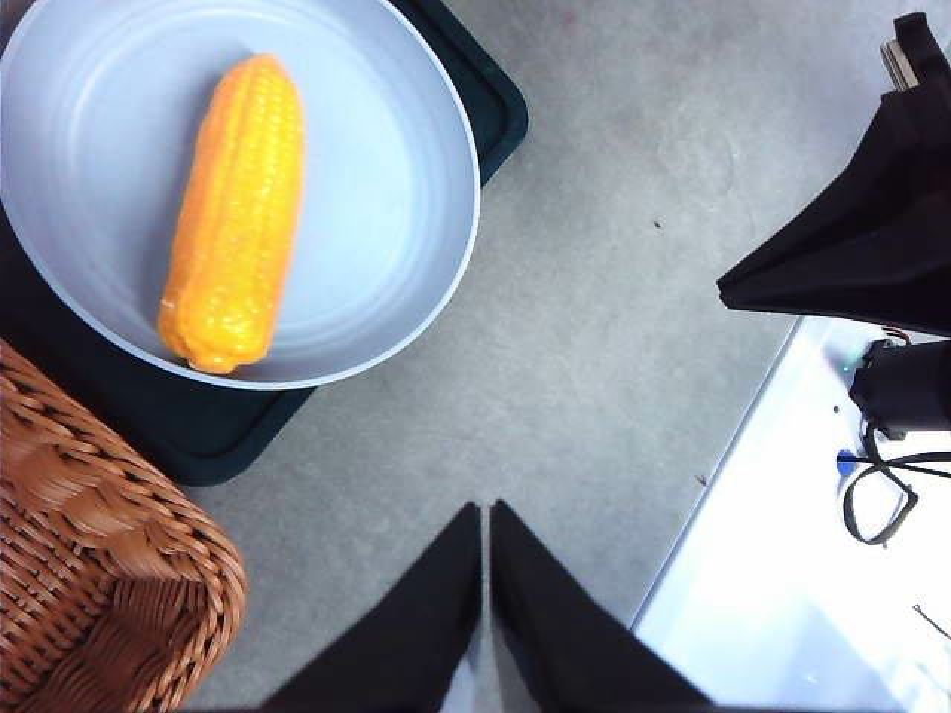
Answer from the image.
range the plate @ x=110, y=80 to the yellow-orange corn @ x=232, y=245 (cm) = 10.4
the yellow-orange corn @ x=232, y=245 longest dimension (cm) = 14.1
